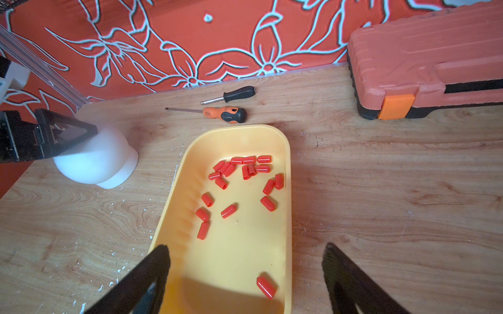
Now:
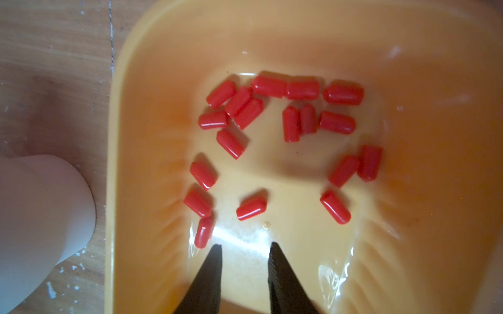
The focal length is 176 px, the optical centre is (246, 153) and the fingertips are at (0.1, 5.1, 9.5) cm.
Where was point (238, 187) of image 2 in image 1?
[223, 204]
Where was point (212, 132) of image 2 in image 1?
[213, 180]
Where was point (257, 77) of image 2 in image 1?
[232, 158]
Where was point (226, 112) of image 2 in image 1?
[220, 171]
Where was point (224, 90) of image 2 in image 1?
[220, 164]
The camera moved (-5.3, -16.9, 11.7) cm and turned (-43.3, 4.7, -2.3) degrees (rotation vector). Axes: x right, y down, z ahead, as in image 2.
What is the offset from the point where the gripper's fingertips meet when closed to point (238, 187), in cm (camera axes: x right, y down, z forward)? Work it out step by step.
In image 1: (223, 204)
Lens distortion: small
With the camera's turn undone = (223, 204) rotated by (43.3, -4.7, 2.3) degrees = (206, 61)
Shift in y = 61 − 187 = -126 px
Pixels from centre = 61 − 153 = -92 px
Depth = (focal length × move down − pixels from centre × move ahead) / shift = (176 × (-16.9) − (-92) × 11.7) / (-126) = (-2974.4 − (-1076.4)) / (-126) = -1898 / (-126) = 15.1 cm
Right of the camera ≈ -0.7 cm
Down from the camera ≈ 2.7 cm
Offset = (right, down, depth) − fingertips = (-0.7, 2.7, 15.1) − (0.1, 5.1, 9.5) = (-0.8, -2.4, 5.6) cm
Would the fingertips close on that exact spot? no
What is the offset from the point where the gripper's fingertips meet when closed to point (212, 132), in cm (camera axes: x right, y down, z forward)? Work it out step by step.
In image 1: (213, 180)
Lens distortion: small
With the camera's turn undone = (213, 180) rotated by (43.3, -4.7, 2.3) degrees = (190, 28)
Shift in y = 28 − 132 = -104 px
Pixels from centre = 28 − 153 = -125 px
Depth = (focal length × move down − pixels from centre × move ahead) / shift = (176 × (-16.9) − (-125) × 11.7) / (-104) = (-2974.4 − (-1462.5)) / (-104) = -1511.9 / (-104) = 14.5 cm
Right of the camera = (x − centre x) × depth / focal length = (212 − 246) × 14.5 / 176 = -2.8 cm
Down from the camera = (y − centre y) × depth / focal length = (132 − 153) × 14.5 / 176 = -1.7 cm
Offset = (right, down, depth) − fingertips = (-2.8, -1.7, 14.5) − (0.1, 5.1, 9.5) = (-2.9, -6.8, 5.0) cm
Would the fingertips close on that exact spot? no
